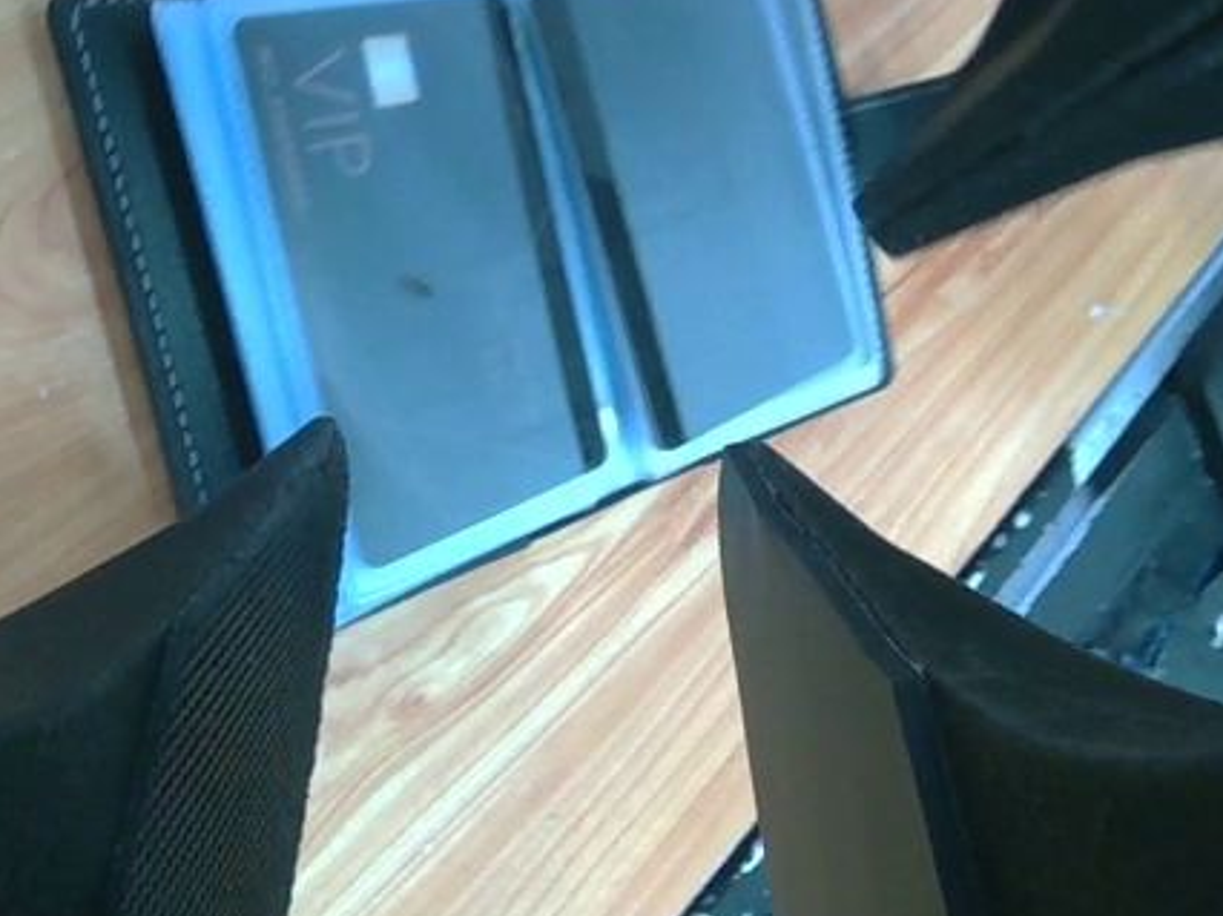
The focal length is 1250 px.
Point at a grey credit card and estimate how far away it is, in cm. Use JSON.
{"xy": [397, 136], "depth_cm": 19.8}
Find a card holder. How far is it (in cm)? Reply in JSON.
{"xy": [472, 165], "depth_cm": 20.7}
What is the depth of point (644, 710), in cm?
23.6
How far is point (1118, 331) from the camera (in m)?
0.331
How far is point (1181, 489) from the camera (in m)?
0.346
